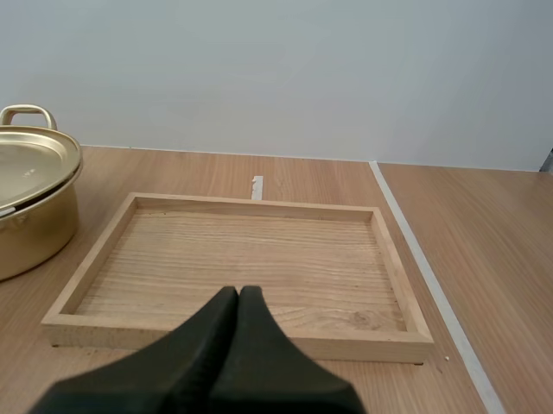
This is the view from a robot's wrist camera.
For this image, determine the depth of pixel (x=140, y=242). Report lengths in m. Answer in JSON.
=> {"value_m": 0.31}
Please estimate how far pixel (x=406, y=322) lies from pixel (x=338, y=279). Report lengths in m. Answer in JSON.
=> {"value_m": 0.06}
what is the distance from camera to pixel (x=432, y=153) minus the distance to pixel (x=338, y=279)
Report lengths in m. Answer in JSON.
=> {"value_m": 0.20}
